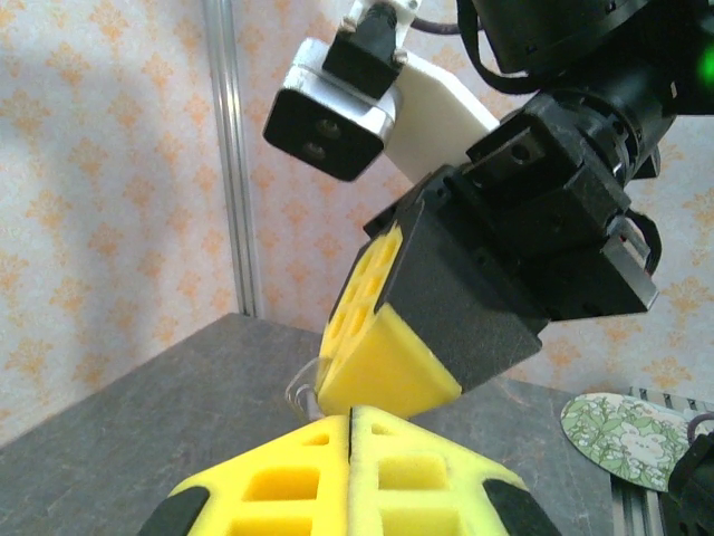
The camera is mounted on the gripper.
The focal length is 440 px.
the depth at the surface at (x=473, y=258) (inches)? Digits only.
5.4
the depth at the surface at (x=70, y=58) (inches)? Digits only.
23.0
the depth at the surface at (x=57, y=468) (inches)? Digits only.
20.8
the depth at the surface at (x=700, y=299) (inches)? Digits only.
23.2
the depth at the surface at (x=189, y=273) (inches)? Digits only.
32.5
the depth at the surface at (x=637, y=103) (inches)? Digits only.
6.7
